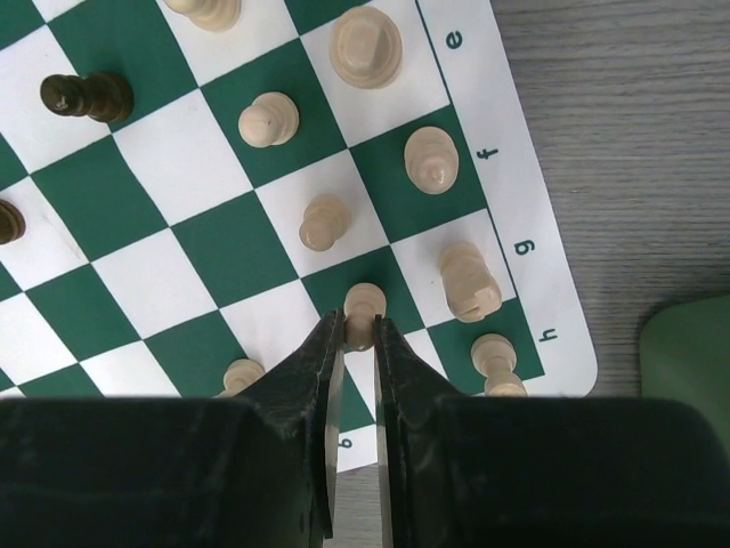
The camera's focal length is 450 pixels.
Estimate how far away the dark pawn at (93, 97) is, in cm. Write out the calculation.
Real span ≈ 2.7 cm
Opposite edges: (41, 97), (132, 97)
Span in pixels = 132 − 41 = 91 px
Depth = focal length × real span / span in pixels = 450 × 2.7 / 91 = 13.4 cm
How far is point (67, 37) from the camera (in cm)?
14.3
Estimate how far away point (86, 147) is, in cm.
15.7
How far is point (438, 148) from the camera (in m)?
0.116
